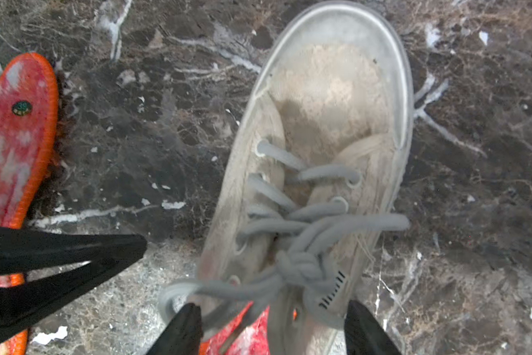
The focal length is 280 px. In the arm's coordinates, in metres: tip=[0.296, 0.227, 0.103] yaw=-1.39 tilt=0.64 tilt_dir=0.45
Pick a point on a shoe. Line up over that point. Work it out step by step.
Shoe: pixel (324, 200)
Spot straight below the gripper: (275, 308)
Offset right in the picture: about 0.018 m
Offset up in the picture: about 0.038 m
Picture right, in the arm's axes = (cos(yaw), sin(yaw)) = (cos(-1.39), sin(-1.39)) = (0.180, -0.984)
Picture up, in the arm's axes = (-sin(yaw), cos(yaw)) = (0.984, 0.180)
Move = offset right * picture right + offset up * picture up = 0.018 * (0.180, -0.984) + 0.038 * (0.984, 0.180) = (0.041, -0.011) m
Target = tip + move = (0.296, 0.227) + (0.041, -0.011) = (0.337, 0.216) m
Distance to move = sqrt(0.041^2 + (-0.011)^2) = 0.042 m
Lined up before moving (within 0.02 m)? 0.042 >= 0.02, so no
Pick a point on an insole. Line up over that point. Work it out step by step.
Insole: pixel (12, 152)
Spot straight below the gripper: (275, 308)
Offset right in the picture: about -0.220 m
Offset up in the picture: about 0.071 m
Picture right, in the arm's axes = (cos(yaw), sin(yaw)) = (cos(-1.39), sin(-1.39)) = (0.180, -0.984)
Picture up, in the arm's axes = (-sin(yaw), cos(yaw)) = (0.984, 0.180)
Move = offset right * picture right + offset up * picture up = -0.220 * (0.180, -0.984) + 0.071 * (0.984, 0.180) = (0.030, 0.229) m
Target = tip + move = (0.296, 0.227) + (0.030, 0.229) = (0.326, 0.456) m
Distance to move = sqrt(0.030^2 + 0.229^2) = 0.231 m
Lined up before moving (within 0.02 m)? 0.231 >= 0.02, so no
